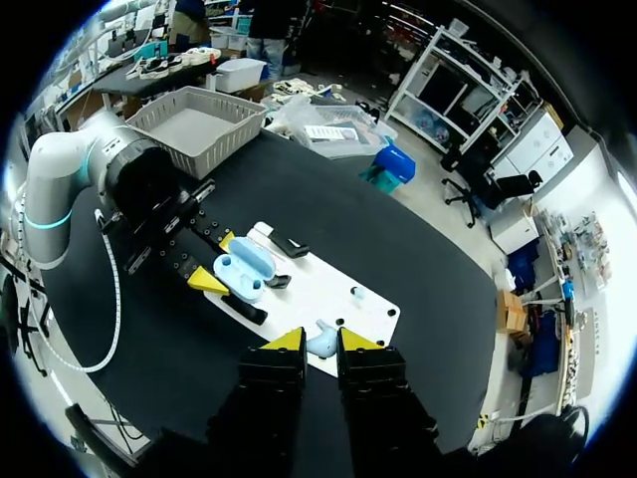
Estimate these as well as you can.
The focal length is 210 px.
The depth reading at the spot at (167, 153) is 13.4cm.
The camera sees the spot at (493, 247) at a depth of 201.8cm.
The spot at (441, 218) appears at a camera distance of 184.1cm.
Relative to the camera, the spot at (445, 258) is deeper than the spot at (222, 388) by 24.7cm.
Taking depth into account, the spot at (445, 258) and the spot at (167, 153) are 57.4cm apart.
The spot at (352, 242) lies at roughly 40.2cm from the camera.
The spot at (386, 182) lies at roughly 131.5cm from the camera.
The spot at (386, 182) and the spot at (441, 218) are 93.0cm apart.
